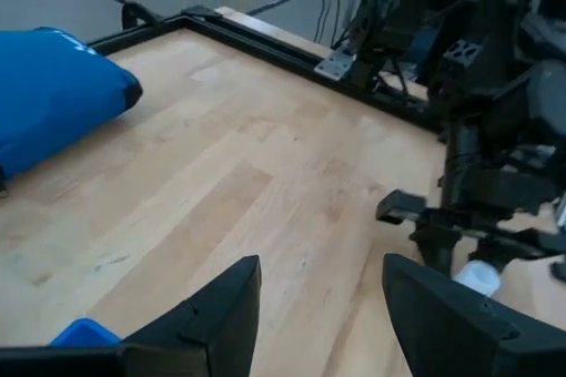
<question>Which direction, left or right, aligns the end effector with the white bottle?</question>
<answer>Right</answer>
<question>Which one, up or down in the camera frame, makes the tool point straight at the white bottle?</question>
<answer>Down</answer>
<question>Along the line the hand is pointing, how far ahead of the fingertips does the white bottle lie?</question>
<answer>20.3cm</answer>
